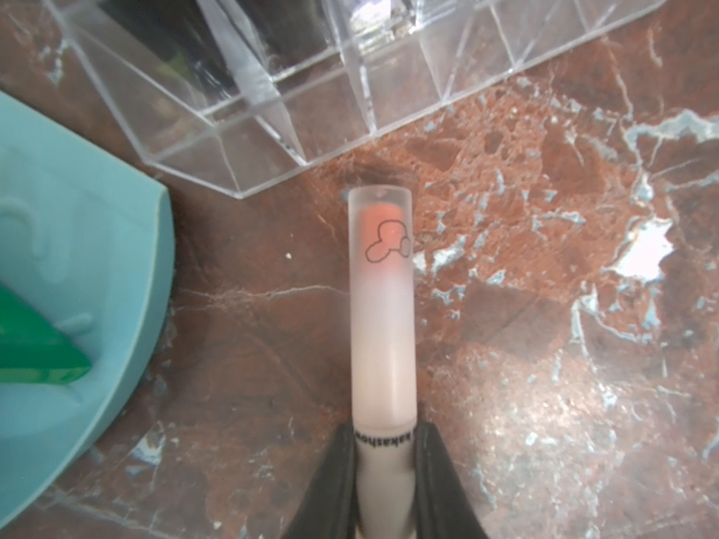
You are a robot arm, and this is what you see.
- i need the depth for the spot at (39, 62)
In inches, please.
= 4.4
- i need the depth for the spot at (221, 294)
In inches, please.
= 4.1
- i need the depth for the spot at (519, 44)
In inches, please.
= 3.5
